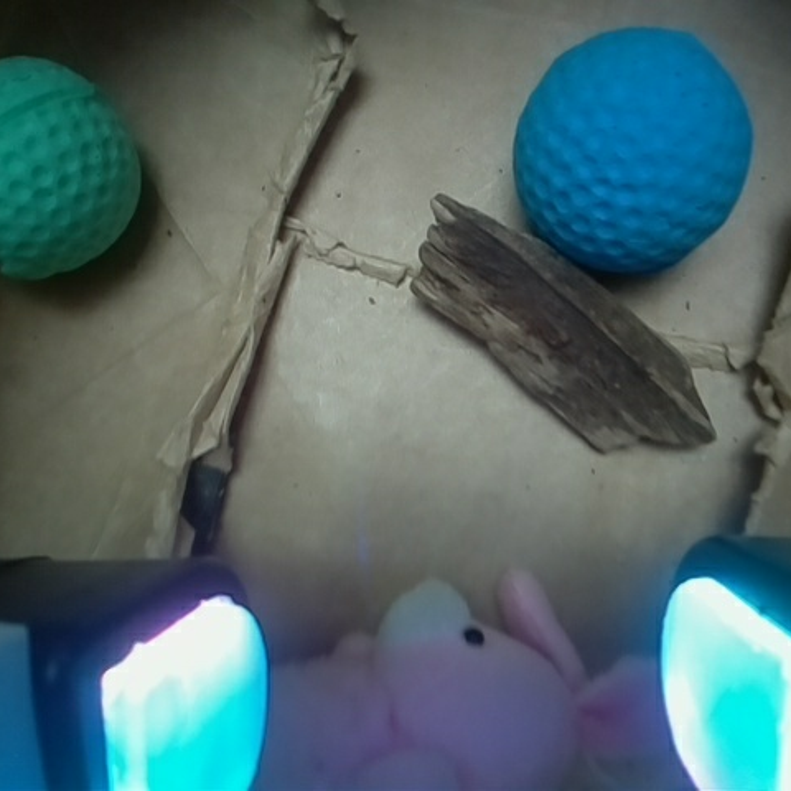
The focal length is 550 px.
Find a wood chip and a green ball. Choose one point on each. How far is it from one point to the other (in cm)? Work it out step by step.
Wood chip: pixel (561, 328), depth ≈ 10.1 cm
Green ball: pixel (33, 167), depth ≈ 8.5 cm
Offset in the image plane ≈ 9.4 cm
Depth offset = 10.1 - 8.5 = 1.6 cm
Distance = √(offset in the image plane² + depth offset²) = √(9.4² + 1.6²) = 9.5 cm
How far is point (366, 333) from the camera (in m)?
0.116
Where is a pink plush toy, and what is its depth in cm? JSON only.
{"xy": [460, 701], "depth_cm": 8.5}
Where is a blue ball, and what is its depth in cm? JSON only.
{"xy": [635, 149], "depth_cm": 7.9}
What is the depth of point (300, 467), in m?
0.116
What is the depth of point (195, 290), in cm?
11.6
